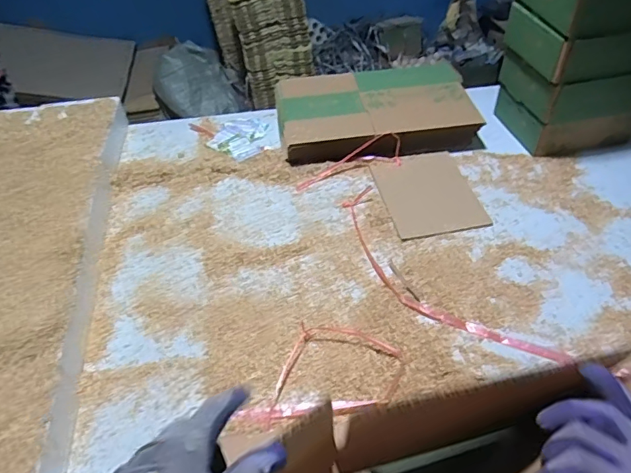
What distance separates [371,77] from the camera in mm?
1199

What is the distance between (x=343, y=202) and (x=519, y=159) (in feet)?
1.394

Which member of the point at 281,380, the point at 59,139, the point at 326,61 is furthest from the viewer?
the point at 326,61

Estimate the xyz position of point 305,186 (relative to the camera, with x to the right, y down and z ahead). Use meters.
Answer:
(-0.020, -0.106, 1.031)

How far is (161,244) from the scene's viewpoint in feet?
3.083

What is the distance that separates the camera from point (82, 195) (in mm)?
940

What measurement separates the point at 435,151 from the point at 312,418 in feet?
2.840

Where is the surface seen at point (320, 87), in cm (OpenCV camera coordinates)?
(1.4, -36.7, 119.5)

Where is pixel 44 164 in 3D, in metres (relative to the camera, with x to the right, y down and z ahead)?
(-0.546, -0.146, 1.015)

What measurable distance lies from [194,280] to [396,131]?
51.9 centimetres

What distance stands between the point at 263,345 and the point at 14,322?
364 millimetres

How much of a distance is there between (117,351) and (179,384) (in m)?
0.124

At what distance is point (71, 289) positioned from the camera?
0.782 m

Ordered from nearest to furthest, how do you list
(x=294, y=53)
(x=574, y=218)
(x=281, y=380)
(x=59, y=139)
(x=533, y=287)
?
(x=281, y=380), (x=533, y=287), (x=574, y=218), (x=59, y=139), (x=294, y=53)

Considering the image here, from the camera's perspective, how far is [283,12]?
2.095 meters

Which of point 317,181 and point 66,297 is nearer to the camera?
point 66,297

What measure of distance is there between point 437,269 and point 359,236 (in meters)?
0.162

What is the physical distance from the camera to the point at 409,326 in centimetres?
76.7

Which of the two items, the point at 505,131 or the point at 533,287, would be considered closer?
the point at 533,287

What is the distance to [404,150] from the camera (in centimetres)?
107.3

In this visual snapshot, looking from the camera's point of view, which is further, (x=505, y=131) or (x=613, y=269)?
(x=505, y=131)

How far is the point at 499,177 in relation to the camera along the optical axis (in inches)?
40.98

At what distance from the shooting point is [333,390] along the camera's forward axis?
2.308ft
